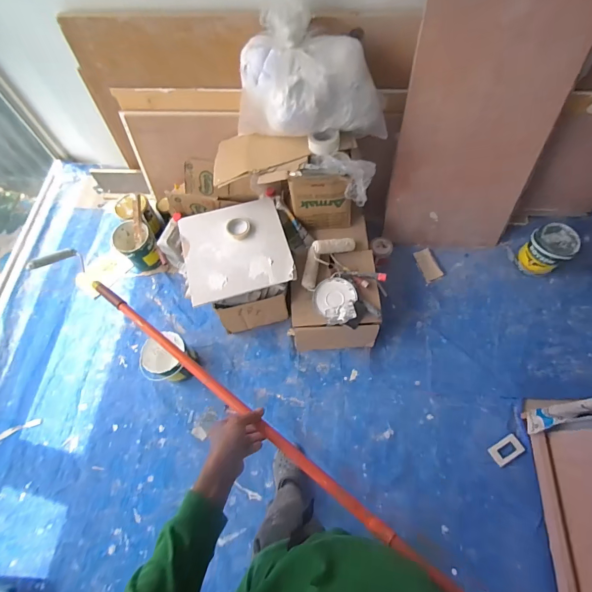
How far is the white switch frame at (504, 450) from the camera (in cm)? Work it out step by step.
Endpoints: (493, 460), (520, 441)
Real span ≈ 12.8 cm
Span in pixels = √((520 - 493)² + (460 - 441)²) = 33 px
Focal length ≈ 350 px
Depth = focal length × real span / span in pixels = 350 × 12.8 / 33 = 135.8 cm
